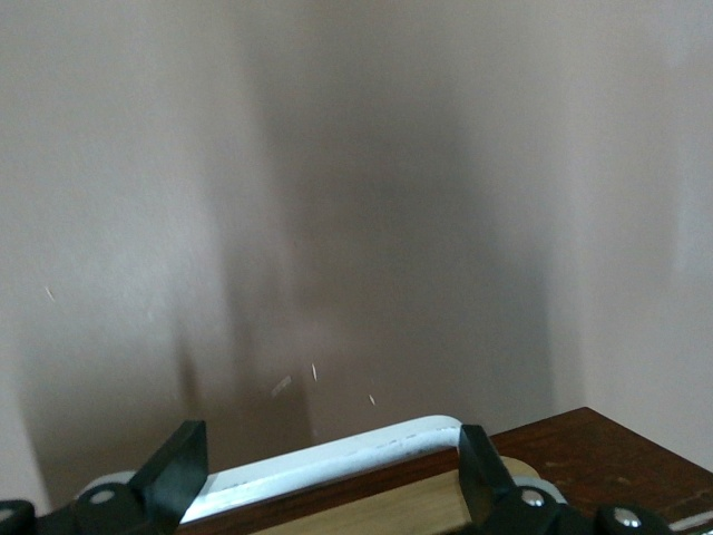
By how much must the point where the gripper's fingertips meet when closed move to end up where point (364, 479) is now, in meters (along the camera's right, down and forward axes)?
(0.012, 0.020, 0.006)

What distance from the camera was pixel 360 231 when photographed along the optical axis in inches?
11.58

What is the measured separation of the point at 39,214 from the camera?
248mm

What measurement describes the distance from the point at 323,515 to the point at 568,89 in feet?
1.068

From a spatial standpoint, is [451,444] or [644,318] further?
[644,318]

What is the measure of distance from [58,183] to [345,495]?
0.233 meters

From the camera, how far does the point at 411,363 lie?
1.027ft

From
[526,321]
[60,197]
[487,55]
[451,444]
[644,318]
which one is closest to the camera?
[451,444]

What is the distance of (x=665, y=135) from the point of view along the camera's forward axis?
1.129 ft

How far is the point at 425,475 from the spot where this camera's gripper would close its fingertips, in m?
0.045

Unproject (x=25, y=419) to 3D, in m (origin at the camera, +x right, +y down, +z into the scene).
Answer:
(-0.201, 0.088, 0.257)

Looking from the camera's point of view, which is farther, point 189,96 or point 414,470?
point 189,96

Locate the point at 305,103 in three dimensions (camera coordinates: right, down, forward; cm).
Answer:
(-3.5, -10.9, 27.6)

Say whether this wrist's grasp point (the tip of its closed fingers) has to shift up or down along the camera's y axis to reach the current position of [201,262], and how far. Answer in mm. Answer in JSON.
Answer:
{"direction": "up", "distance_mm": 68}

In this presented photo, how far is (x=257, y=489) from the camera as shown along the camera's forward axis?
14.7 centimetres

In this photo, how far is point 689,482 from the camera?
0.199 metres

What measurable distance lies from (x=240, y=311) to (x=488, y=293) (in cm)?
17.9

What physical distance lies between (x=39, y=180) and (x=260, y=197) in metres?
0.124

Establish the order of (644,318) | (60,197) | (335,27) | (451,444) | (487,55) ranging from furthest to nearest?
(644,318)
(487,55)
(335,27)
(60,197)
(451,444)

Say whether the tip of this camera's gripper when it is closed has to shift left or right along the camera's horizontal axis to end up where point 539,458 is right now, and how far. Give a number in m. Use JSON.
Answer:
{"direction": "right", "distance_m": 0.104}

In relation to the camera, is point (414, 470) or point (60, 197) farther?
point (60, 197)

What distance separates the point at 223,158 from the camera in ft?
0.880

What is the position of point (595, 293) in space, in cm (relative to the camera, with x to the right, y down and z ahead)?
(18.9, 1.7, 34.5)

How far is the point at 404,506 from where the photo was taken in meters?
0.157

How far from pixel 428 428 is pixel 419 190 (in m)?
0.177

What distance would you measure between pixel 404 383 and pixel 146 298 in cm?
18.3

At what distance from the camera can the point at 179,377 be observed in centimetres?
27.6
